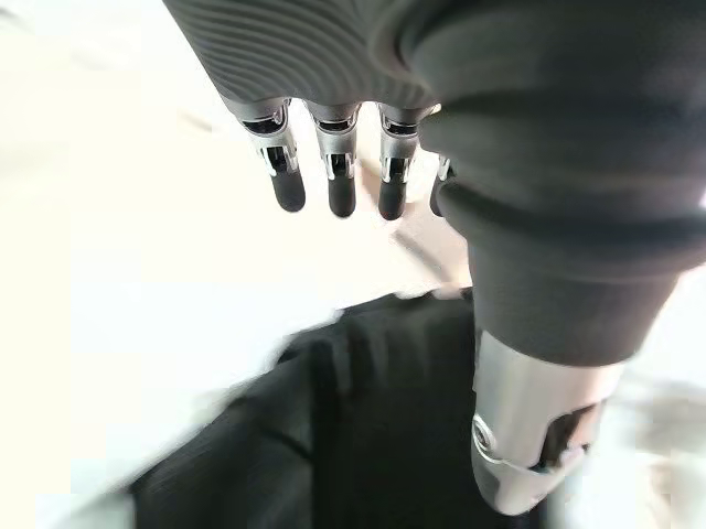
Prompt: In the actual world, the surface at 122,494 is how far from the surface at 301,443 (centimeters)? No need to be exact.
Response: Approximately 7 centimeters

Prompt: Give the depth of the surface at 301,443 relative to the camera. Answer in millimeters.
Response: Approximately 152 millimeters

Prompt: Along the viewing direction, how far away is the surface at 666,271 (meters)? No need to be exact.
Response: Approximately 0.05 meters

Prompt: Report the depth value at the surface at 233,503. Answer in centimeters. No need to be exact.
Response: Approximately 13 centimeters

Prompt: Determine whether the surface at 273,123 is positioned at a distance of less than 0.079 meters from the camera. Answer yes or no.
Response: No

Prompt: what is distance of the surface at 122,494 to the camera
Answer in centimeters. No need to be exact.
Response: Approximately 13 centimeters

